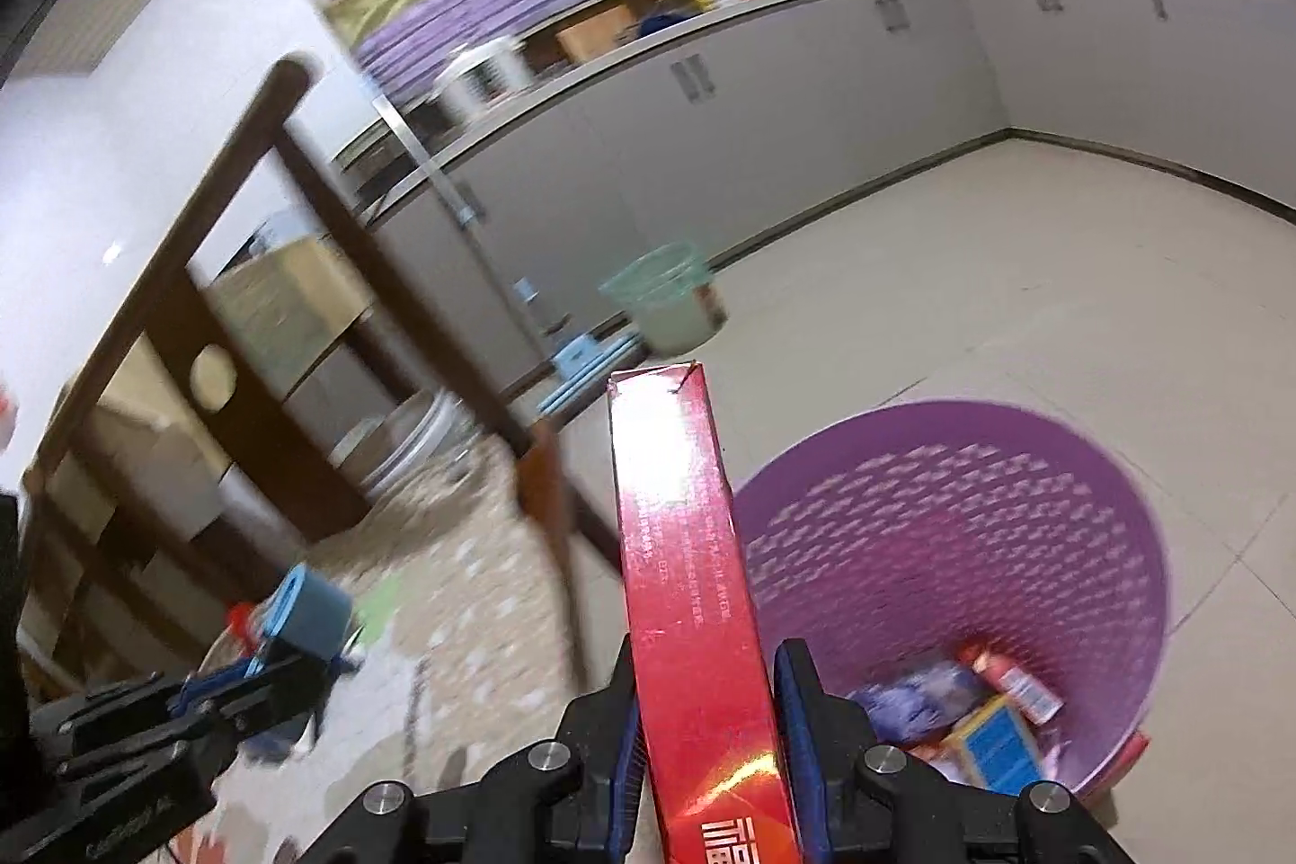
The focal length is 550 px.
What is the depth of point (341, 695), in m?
0.297
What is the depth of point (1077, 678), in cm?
27.3
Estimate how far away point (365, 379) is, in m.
1.421
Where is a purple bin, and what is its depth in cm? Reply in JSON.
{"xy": [1124, 536], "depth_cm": 19.0}
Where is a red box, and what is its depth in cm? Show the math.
Position in the image: (711, 653)
Opposite edges: (638, 699), (769, 676)
Apparent span = sqrt((769 - 638)^2 + (699 - 676)^2) = 133 px
Physical span: about 2.3 cm
Depth = focal length * physical span / apparent span = 550 * 2.3 / 133 = 9.5 cm
